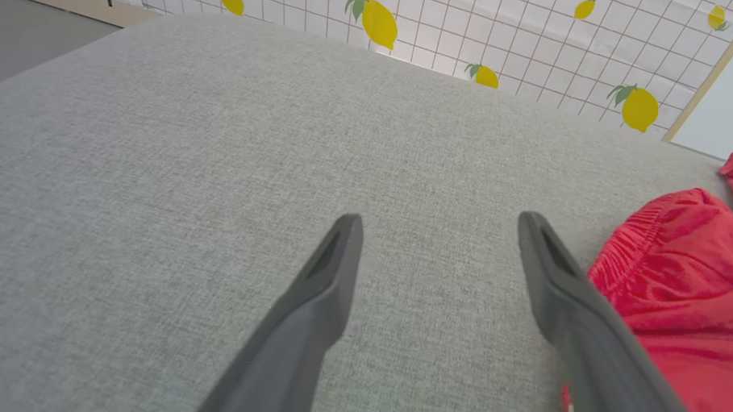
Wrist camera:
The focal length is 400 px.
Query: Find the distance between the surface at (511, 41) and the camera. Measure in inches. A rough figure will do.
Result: The camera sees the surface at (511, 41) at a depth of 30 inches.
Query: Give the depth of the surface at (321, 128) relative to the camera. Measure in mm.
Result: The surface at (321, 128) appears at a camera distance of 256 millimeters.
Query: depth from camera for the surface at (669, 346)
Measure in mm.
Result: The z-distance from the camera to the surface at (669, 346) is 141 millimeters.
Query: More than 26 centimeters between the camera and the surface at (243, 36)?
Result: Yep.
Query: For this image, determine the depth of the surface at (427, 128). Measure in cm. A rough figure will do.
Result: Relative to the camera, the surface at (427, 128) sits at a depth of 27 centimeters.
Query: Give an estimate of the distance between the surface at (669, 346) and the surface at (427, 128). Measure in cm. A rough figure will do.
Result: The real-world distance between the surface at (669, 346) and the surface at (427, 128) is approximately 19 centimeters.
